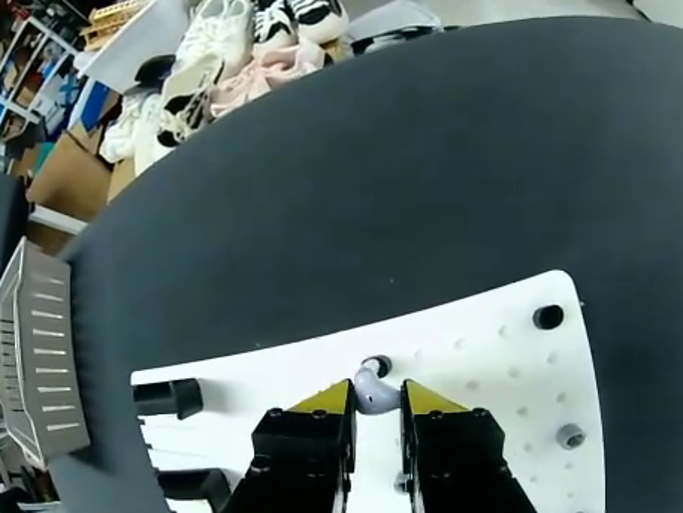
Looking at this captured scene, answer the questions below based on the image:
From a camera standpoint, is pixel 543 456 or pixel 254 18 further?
pixel 254 18

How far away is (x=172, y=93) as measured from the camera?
47.8cm

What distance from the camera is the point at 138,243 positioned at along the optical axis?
23.1 cm

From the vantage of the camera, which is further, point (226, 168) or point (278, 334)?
point (226, 168)

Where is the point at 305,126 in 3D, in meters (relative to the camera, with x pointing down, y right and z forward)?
(-0.084, -0.025, 0.193)

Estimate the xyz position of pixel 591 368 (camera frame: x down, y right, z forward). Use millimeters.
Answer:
(53, 114, 106)

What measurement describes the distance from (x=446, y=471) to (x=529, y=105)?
18.8 centimetres

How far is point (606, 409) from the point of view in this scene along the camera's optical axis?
102mm

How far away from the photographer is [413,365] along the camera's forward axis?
0.134 m

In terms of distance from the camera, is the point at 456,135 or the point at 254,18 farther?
the point at 254,18

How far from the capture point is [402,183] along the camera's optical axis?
0.533 feet

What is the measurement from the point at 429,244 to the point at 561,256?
68mm

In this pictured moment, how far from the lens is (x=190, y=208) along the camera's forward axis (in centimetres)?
21.3

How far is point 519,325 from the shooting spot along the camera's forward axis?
0.122 meters

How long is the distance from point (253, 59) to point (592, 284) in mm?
736

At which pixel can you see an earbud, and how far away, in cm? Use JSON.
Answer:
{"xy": [372, 388], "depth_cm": 10.3}

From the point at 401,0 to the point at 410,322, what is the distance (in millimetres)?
1631

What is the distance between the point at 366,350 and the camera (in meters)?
0.143
